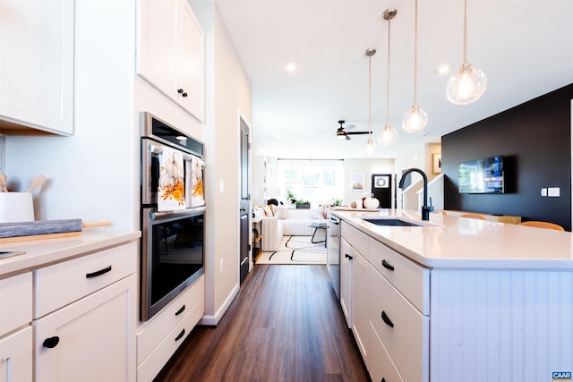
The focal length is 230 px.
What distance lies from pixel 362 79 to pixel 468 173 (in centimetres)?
366

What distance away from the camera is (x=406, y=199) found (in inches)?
273

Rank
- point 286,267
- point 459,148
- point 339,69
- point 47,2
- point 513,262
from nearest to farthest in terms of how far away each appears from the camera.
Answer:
point 513,262
point 47,2
point 339,69
point 286,267
point 459,148

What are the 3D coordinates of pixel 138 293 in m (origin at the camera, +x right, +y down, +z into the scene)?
(-0.72, 0.50, 1.12)

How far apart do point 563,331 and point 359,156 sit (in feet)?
28.9

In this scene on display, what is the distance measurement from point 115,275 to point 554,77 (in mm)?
4875

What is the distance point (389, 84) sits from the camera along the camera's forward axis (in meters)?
3.20

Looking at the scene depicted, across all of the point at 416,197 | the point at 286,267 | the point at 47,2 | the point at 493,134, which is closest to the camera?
the point at 47,2

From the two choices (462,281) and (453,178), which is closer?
(462,281)

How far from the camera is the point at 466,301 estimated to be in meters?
0.68

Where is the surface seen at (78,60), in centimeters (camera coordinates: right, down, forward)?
(-101, -63, 112)

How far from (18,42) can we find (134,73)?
0.39 meters

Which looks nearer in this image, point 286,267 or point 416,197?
point 286,267

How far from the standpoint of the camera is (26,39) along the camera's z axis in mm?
939

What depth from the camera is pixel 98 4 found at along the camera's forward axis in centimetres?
112

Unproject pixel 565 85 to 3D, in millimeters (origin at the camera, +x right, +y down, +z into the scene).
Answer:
(3768, -1427, 3115)

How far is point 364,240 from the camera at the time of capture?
1367 mm

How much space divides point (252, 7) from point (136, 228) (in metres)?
1.90

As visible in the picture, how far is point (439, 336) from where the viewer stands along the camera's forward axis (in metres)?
0.69

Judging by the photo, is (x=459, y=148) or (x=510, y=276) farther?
(x=459, y=148)

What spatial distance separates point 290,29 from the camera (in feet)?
7.02

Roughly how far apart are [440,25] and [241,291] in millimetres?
3228

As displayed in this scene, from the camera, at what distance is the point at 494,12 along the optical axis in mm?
1890
